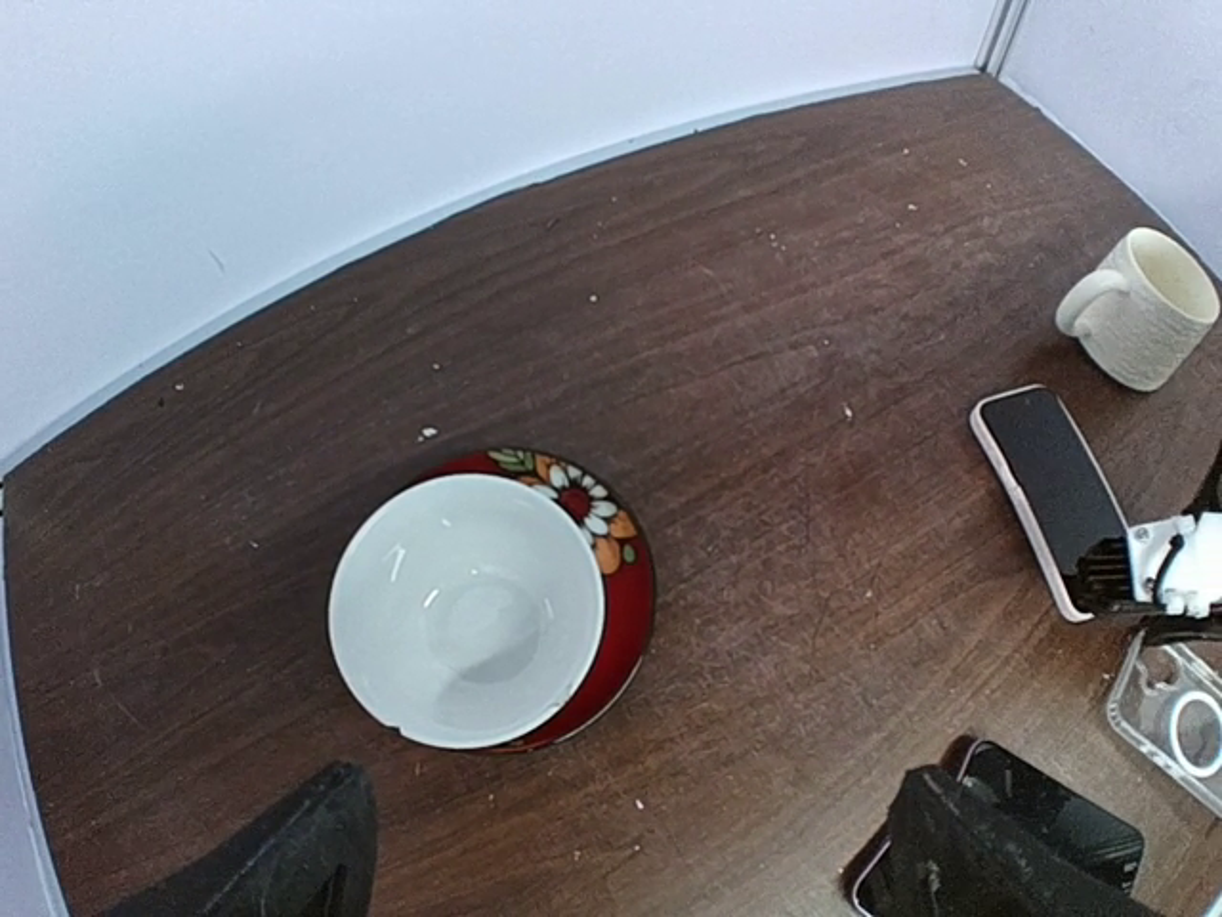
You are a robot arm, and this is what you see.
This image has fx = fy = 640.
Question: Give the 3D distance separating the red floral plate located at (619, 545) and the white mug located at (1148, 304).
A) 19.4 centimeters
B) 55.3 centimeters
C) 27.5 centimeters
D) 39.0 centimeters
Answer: D)

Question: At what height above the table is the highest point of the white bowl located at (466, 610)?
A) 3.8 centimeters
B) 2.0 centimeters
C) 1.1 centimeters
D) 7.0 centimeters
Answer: D)

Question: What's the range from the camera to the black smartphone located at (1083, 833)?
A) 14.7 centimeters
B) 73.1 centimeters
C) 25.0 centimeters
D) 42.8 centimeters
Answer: C)

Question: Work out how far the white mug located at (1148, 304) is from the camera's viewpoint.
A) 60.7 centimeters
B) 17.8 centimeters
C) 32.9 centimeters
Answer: C)

